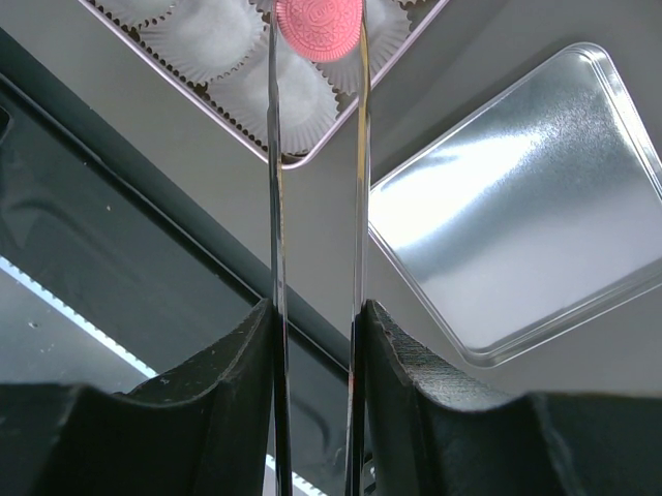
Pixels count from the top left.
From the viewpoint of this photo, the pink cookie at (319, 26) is 19.5 centimeters away.
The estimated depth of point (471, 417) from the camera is 4.2 centimeters.
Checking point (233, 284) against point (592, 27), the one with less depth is point (592, 27).
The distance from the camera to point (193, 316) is 34.5 centimeters.
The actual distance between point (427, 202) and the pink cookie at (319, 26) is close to 14.7 centimeters.
